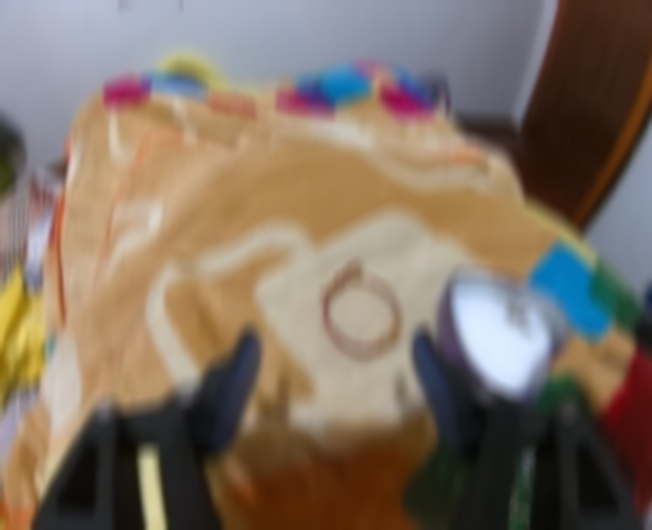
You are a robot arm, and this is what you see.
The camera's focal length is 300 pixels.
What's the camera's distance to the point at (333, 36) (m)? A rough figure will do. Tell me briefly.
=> About 1.02m.
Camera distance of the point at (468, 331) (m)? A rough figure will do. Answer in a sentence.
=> I'd say 0.17m.
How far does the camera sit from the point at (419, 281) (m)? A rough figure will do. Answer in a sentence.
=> I'd say 0.22m.
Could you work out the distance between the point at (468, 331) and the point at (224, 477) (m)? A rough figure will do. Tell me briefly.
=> Roughly 0.16m.
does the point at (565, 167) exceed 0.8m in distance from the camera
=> Yes
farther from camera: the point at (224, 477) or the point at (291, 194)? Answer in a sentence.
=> I think the point at (291, 194).
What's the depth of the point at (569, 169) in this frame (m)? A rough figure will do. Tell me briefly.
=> Roughly 1.32m from the viewpoint.
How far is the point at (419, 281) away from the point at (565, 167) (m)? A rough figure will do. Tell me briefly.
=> Around 1.92m.
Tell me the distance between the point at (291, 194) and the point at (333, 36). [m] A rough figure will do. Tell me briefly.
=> Best guess: 1.21m.
